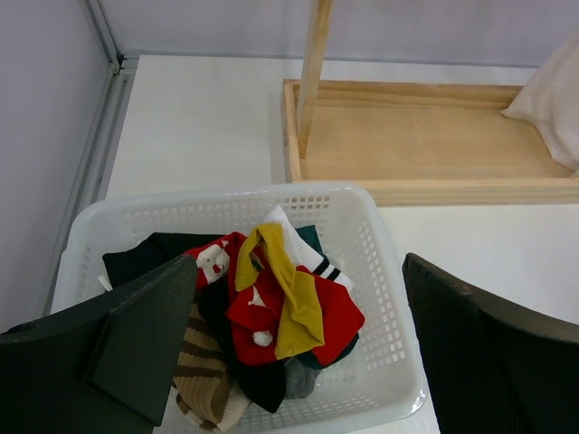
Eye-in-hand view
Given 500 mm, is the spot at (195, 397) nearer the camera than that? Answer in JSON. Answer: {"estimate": true}
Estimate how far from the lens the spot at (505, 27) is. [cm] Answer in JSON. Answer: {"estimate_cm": 73.4}
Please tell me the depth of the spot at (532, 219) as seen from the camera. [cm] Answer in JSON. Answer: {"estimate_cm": 56.9}
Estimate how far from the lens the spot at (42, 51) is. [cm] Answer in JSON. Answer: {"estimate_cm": 48.2}
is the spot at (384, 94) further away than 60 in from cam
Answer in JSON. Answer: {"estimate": false}
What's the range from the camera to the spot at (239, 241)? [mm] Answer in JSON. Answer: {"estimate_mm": 370}
